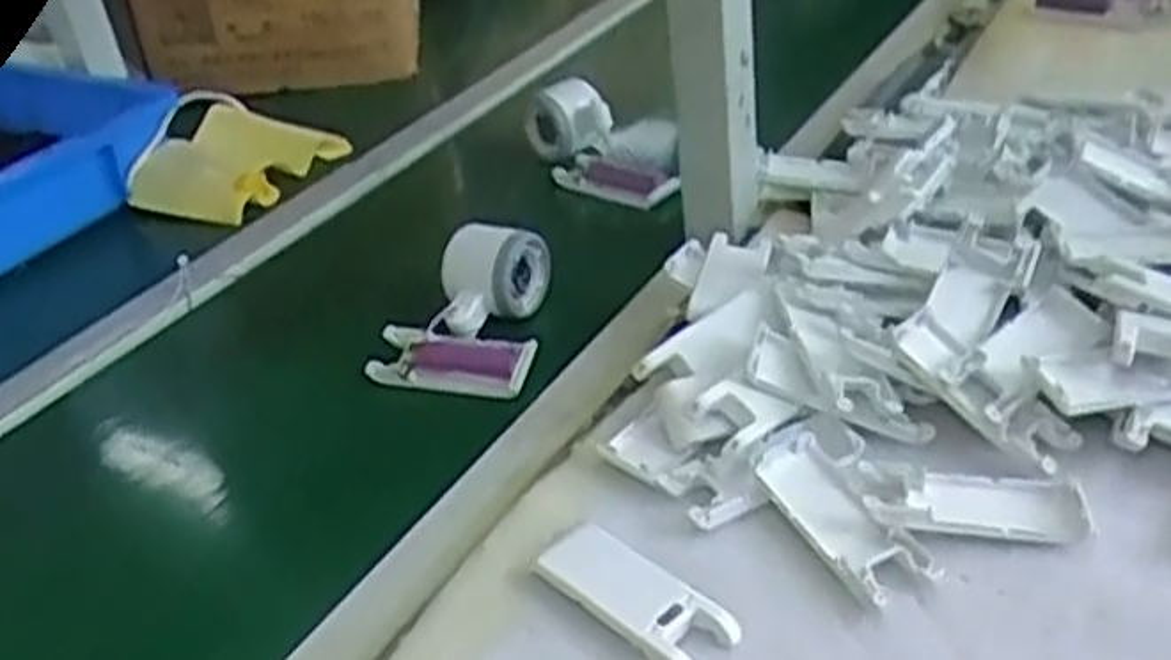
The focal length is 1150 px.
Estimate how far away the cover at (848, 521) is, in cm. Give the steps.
Endpoints: (796, 438), (936, 581)
Physical size: about 9.7 cm
Size in pixels = sqrt((936 - 796)^2 + (581 - 438)^2) = 200 px
Depth = focal length * physical size / size in pixels = 1150 * 9.7 / 200 = 55.8 cm
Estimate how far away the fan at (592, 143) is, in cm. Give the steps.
Endpoints: (525, 113), (679, 186)
Physical size: about 13.6 cm
Size in pixels = sqrt((679 - 525)^2 + (186 - 113)^2) = 170 px
Depth = focal length * physical size / size in pixels = 1150 * 13.6 / 170 = 92.0 cm
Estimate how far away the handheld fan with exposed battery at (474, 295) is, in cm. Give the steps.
Endpoints: (476, 222), (444, 393)
Physical size: about 11.1 cm
Size in pixels = sqrt((476 - 444)^2 + (393 - 222)^2) = 174 px
Depth = focal length * physical size / size in pixels = 1150 * 11.1 / 174 = 73.4 cm
